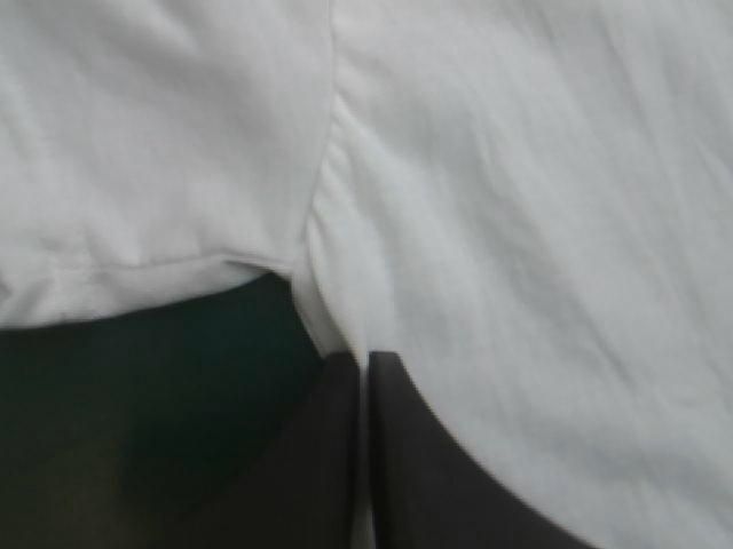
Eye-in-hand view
the spot at <345, 397> distance from lens ... 0.10 m
the spot at <671, 386> depth from viewpoint ... 0.12 m
distance between the spot at <671, 386> and the spot at <497, 45> ... 0.08 m
the spot at <171, 70> distance to camera ... 0.13 m
camera-to-spot at <497, 45> distance ... 0.13 m
the spot at <565, 188> distance from lens ... 0.12 m
